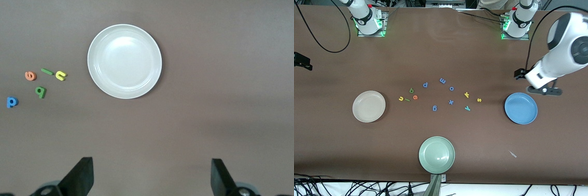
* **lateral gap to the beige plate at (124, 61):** left 103 millimeters
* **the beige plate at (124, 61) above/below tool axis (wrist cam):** up 92 millimeters
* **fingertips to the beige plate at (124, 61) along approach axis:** 404 millimeters
